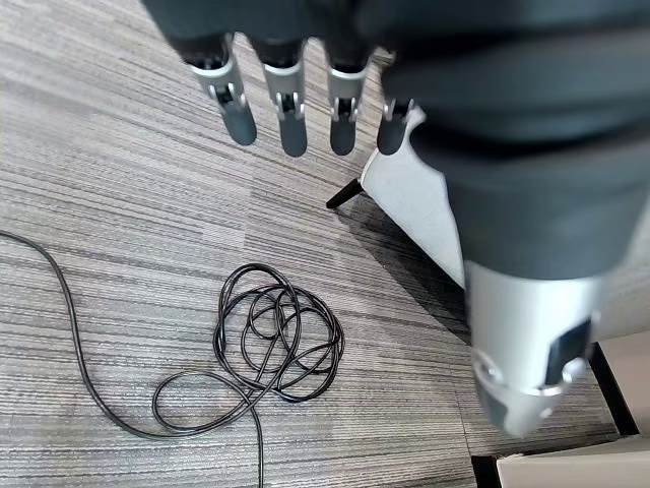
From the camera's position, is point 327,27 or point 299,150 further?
point 299,150

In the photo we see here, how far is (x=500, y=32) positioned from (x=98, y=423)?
0.497 meters

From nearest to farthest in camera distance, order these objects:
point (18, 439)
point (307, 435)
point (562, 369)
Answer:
point (562, 369) → point (18, 439) → point (307, 435)

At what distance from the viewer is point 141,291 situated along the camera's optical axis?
463 mm

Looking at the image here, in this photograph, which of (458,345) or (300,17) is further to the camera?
(458,345)

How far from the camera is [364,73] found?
4.95 inches

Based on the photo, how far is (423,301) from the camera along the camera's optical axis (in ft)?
2.542

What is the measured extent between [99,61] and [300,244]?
0.535 meters

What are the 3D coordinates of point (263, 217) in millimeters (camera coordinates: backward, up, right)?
(-647, 92, -137)

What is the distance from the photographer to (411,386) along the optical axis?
0.633m

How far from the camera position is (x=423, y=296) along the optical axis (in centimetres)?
78.6

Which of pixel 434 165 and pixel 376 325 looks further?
pixel 376 325

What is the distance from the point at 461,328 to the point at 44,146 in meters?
0.903

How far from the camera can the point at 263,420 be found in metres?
0.467

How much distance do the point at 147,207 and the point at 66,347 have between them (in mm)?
240

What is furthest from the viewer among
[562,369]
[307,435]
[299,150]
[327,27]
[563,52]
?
[307,435]

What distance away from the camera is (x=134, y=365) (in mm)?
418

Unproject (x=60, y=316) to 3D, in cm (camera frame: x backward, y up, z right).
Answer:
(-40.2, -6.9, -34.1)

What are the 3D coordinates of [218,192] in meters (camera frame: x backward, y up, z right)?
(-0.621, 0.135, -0.218)

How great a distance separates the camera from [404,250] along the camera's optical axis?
837 millimetres

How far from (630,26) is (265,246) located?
1.946 ft

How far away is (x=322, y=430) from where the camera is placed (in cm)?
50.5

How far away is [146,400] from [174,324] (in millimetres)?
102
